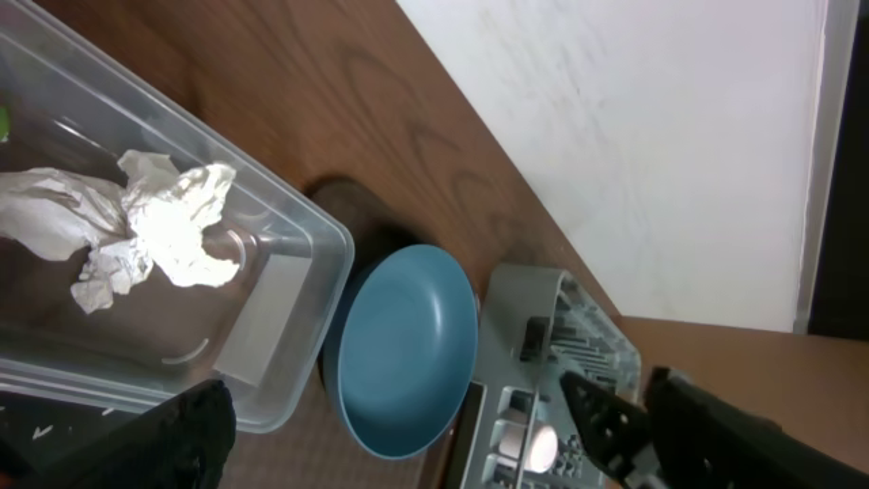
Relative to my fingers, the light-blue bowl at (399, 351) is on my left.
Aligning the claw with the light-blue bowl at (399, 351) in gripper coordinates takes 1.6 in left and 9.3 in down.
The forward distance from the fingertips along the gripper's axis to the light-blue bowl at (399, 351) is 12.0 in.
